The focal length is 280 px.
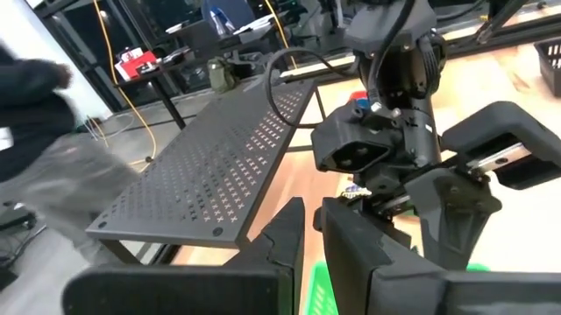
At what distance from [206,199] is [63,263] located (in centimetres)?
228.3

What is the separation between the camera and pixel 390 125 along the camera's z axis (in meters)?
0.179

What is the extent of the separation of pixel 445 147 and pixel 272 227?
134 millimetres

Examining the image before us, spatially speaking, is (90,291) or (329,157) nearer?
(90,291)

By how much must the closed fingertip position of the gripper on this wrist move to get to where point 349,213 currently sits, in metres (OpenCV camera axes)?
(0.011, -0.002, -0.020)

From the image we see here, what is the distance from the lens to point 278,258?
61 mm

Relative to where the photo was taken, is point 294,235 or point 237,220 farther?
point 237,220

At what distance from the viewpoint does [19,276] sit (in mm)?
2022

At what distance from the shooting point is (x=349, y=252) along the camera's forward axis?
7.3 cm

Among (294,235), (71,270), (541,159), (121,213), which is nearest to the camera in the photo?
(294,235)

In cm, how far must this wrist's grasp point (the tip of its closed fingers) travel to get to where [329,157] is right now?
7.9

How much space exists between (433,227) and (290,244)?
124 millimetres

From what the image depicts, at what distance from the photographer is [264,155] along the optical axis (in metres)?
0.285

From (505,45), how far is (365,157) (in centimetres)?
53.9

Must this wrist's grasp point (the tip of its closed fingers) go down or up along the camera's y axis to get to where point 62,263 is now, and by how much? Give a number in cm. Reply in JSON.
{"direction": "down", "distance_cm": 69.3}

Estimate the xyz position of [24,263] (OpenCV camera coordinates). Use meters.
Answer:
(-1.954, 0.786, 2.124)

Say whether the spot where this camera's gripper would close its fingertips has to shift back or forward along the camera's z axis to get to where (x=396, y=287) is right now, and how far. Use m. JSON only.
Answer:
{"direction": "back", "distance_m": 0.060}

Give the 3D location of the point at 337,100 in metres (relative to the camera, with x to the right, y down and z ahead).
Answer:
(0.111, -0.121, 0.573)

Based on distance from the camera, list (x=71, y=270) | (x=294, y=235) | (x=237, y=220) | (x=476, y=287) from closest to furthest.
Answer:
(x=476, y=287) → (x=294, y=235) → (x=237, y=220) → (x=71, y=270)

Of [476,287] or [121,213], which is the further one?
[121,213]

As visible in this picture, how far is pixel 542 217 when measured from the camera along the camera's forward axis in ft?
0.862

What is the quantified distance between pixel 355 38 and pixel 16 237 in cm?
342.3

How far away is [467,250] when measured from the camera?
6.33 inches

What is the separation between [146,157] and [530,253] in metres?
2.963

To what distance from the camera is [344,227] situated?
7.9cm

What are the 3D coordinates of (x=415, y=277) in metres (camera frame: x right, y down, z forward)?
(0.021, 0.019, 0.044)

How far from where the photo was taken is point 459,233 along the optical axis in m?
0.165
